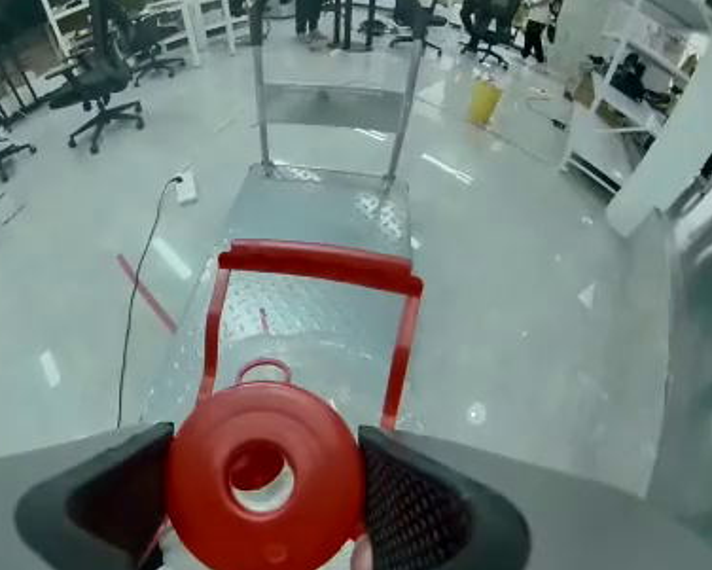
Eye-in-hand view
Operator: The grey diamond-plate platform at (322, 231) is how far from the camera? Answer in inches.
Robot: 36.0 in
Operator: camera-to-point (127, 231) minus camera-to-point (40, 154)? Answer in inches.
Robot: -9.9 in
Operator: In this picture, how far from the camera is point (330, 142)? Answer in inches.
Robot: 61.5 in
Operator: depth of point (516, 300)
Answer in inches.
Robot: 46.0 in
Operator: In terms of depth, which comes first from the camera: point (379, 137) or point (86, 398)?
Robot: Point (86, 398)
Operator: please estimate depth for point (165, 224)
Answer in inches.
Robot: 42.6 in
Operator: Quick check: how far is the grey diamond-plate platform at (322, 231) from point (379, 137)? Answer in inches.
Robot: 42.3 in
